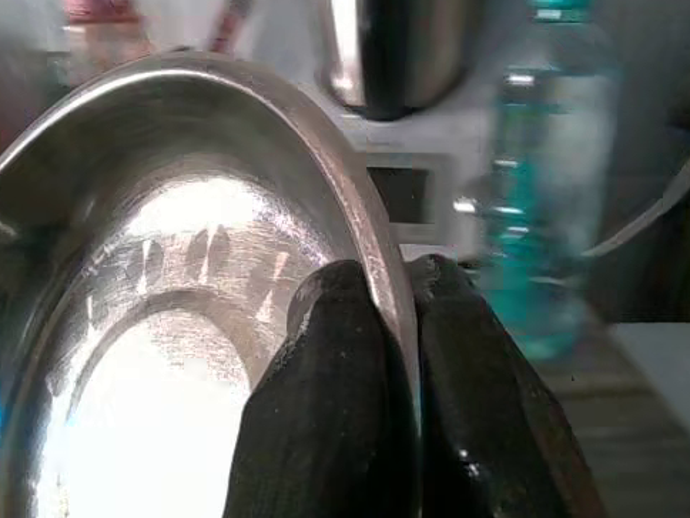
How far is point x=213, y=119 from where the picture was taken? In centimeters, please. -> Roughly 13.0 centimetres.
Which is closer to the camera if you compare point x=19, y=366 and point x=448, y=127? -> The nearer one is point x=19, y=366.
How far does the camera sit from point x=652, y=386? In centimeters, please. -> It's about 34.3 centimetres away.
